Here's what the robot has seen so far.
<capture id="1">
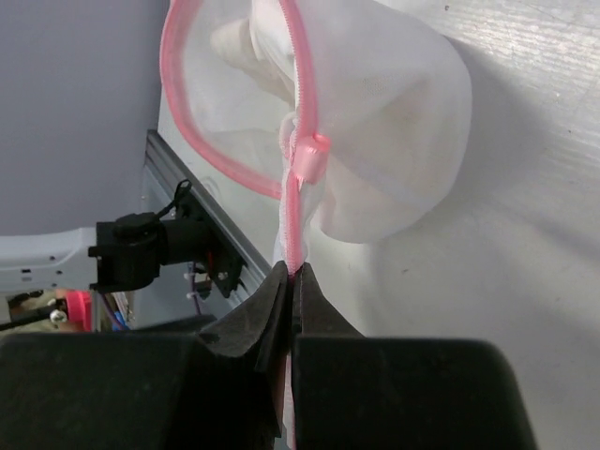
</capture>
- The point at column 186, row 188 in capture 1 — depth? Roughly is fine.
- The distance between the lens and the point at column 186, row 188 in capture 1 is 0.55 m.
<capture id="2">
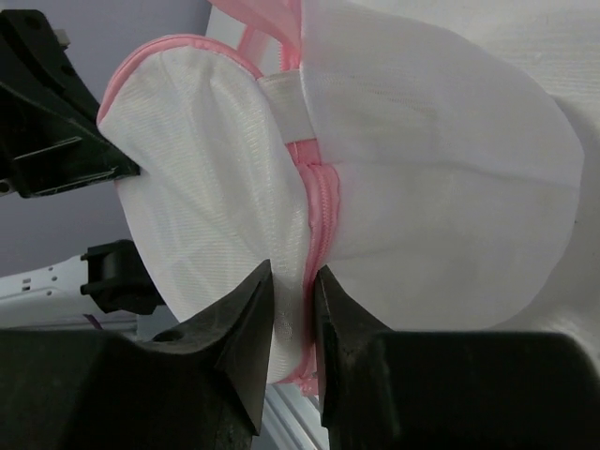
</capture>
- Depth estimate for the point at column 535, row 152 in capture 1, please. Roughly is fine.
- The camera is separated from the point at column 535, row 152 in capture 1 by 0.20 m.
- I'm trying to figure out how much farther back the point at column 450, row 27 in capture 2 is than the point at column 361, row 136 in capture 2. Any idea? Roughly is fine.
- Measured from the camera, the point at column 450, row 27 in capture 2 sits behind the point at column 361, row 136 in capture 2 by 0.12 m.
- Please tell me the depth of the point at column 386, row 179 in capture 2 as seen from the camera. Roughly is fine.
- The distance between the lens and the point at column 386, row 179 in capture 2 is 0.15 m.
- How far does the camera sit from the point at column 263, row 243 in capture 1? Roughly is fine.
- The camera is separated from the point at column 263, row 243 in capture 1 by 0.43 m.
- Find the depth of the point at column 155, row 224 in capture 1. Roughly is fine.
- The range from the camera to the point at column 155, row 224 in capture 1 is 0.46 m.
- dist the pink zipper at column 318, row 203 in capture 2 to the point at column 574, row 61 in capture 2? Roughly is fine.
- In the real scene, the pink zipper at column 318, row 203 in capture 2 and the point at column 574, row 61 in capture 2 are separated by 0.18 m, point to point.
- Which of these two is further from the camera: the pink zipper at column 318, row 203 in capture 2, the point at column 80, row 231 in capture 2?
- When the pink zipper at column 318, row 203 in capture 2 and the point at column 80, row 231 in capture 2 are compared by camera distance, the farther is the point at column 80, row 231 in capture 2.
